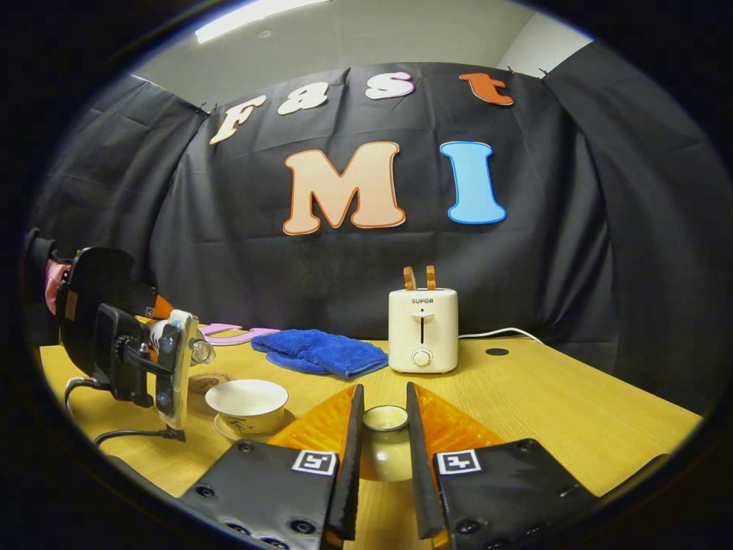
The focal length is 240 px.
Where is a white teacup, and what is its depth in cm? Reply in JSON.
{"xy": [247, 402], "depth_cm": 19.9}
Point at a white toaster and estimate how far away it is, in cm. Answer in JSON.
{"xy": [423, 310], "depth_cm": 40.6}
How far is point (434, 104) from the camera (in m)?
0.649
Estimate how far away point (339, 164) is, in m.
0.694
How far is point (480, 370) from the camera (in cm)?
41.2
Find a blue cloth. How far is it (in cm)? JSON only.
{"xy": [311, 352], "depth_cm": 47.2}
